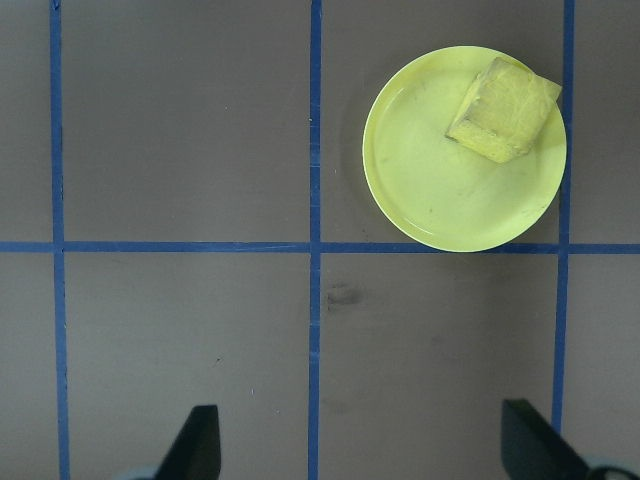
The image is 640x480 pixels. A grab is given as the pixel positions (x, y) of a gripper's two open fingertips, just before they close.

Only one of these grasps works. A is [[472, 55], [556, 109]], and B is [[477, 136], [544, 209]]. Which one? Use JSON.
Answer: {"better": "A", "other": "finger_hits_object"}

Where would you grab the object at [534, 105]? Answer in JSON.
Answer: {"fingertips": [[479, 156], [515, 62]]}

